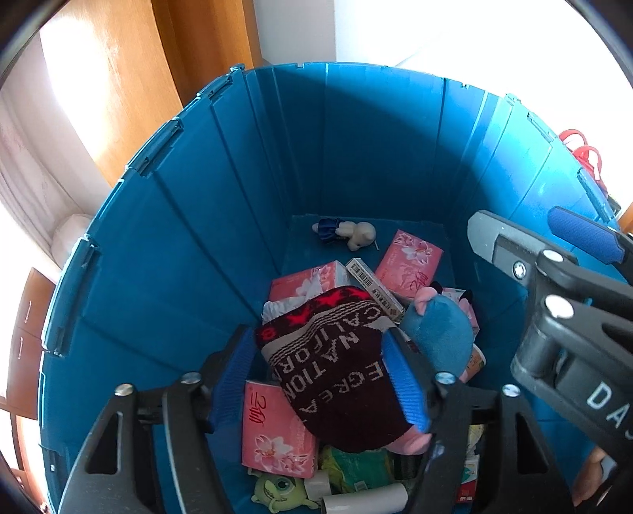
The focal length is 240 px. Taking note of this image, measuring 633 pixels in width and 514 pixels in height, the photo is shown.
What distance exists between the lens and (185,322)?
16.4cm

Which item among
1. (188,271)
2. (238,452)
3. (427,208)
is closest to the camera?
(188,271)

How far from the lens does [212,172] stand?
0.193 metres

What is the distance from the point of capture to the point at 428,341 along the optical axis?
0.216 m

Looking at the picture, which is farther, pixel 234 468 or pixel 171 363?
pixel 234 468

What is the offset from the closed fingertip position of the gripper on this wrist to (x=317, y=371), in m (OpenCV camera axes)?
(0.002, 0.064, 0.083)

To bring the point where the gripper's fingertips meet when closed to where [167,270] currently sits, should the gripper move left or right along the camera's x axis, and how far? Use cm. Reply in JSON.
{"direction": "left", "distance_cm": 10.2}

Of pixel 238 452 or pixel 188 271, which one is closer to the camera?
pixel 188 271

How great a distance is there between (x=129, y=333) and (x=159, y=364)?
35 millimetres

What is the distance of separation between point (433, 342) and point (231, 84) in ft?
1.147

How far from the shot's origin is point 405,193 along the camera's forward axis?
40.0 cm

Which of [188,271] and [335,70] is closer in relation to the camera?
[188,271]

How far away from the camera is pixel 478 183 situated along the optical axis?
31.0 centimetres

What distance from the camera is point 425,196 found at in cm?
39.8

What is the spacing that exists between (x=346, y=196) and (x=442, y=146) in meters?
0.193

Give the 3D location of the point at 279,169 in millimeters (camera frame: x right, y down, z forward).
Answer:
(-59, -158, 370)

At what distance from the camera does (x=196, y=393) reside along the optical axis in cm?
6.8

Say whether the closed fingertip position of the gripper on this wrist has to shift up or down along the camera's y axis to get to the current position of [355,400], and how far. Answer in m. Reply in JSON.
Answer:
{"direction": "down", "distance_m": 0.086}

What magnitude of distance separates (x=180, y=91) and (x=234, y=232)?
0.272 metres

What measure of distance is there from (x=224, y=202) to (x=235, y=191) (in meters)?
0.028

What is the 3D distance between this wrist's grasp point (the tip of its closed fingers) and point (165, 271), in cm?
10.8

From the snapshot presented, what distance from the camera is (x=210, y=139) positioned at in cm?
18.4

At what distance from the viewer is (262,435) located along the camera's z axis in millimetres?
221

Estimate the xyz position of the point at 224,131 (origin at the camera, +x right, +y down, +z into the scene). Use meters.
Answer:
(-0.091, -0.135, 0.202)

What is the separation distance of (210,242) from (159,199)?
72 mm

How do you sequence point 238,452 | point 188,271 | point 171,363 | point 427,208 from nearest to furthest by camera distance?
point 171,363 < point 188,271 < point 238,452 < point 427,208

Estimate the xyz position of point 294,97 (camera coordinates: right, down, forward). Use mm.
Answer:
(-29, -235, 278)
